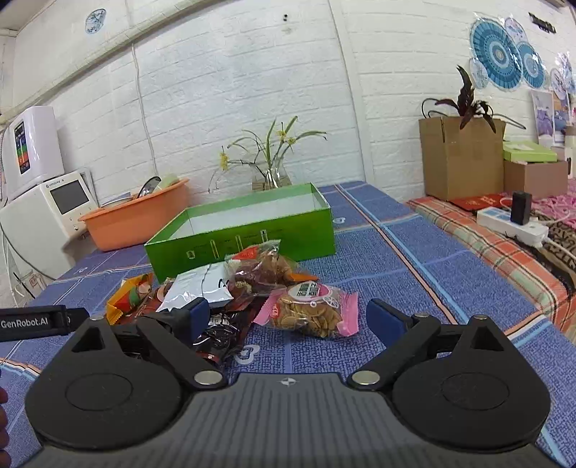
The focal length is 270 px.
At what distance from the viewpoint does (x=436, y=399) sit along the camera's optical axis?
43 millimetres

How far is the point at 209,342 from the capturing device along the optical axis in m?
0.212

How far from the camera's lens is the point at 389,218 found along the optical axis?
0.464 metres

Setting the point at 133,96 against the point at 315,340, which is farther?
the point at 133,96

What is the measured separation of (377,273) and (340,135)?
58.9 centimetres

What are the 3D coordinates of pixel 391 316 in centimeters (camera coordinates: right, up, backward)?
(4.2, -3.4, -10.3)

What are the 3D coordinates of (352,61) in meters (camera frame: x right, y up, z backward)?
(0.193, 0.534, -0.690)

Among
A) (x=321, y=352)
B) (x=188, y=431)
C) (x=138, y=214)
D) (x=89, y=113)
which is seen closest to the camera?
(x=188, y=431)

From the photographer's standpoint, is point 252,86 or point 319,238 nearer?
point 319,238

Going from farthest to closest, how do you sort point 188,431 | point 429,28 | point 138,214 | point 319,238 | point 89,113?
point 89,113 → point 429,28 → point 138,214 → point 319,238 → point 188,431

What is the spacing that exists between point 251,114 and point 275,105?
0.078 meters

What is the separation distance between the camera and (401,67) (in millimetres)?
693

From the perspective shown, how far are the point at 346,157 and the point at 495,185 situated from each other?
0.511 metres

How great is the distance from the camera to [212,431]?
0.039 metres

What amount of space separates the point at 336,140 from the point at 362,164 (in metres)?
0.113

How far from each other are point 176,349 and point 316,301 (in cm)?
16.6

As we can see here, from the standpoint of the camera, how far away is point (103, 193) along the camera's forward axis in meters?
0.824

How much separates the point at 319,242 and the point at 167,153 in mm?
667

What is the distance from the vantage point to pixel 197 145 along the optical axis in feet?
2.570

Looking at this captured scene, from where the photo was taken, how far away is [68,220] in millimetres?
653

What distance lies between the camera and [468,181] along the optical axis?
66.9 cm

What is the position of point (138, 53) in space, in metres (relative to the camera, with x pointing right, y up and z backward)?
(-0.519, 0.618, -0.653)

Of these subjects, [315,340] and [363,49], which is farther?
[363,49]
